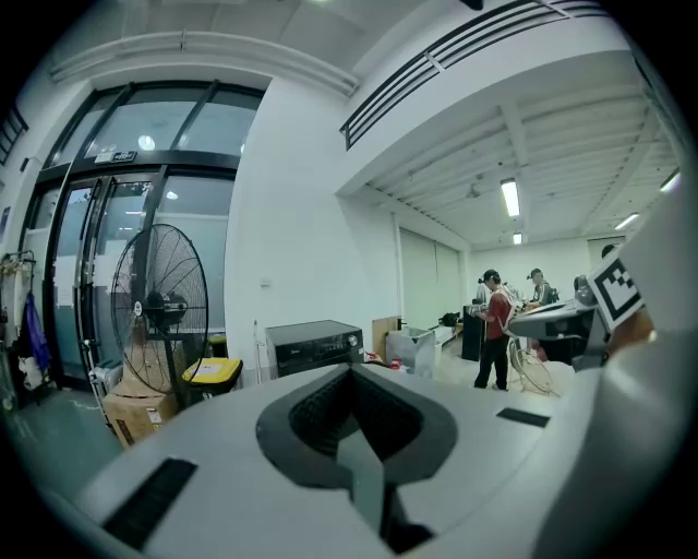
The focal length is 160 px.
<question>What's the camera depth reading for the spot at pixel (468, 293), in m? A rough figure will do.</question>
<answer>4.7 meters</answer>
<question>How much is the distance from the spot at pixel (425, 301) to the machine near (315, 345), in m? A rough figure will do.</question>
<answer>3.1 meters</answer>
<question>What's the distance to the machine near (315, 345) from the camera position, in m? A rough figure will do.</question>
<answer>0.9 meters</answer>
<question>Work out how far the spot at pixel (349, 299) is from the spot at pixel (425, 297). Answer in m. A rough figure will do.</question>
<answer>2.2 meters</answer>
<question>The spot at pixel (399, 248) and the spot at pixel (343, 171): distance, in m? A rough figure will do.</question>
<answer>1.5 meters</answer>
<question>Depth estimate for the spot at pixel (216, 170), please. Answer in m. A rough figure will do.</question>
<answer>1.4 meters</answer>
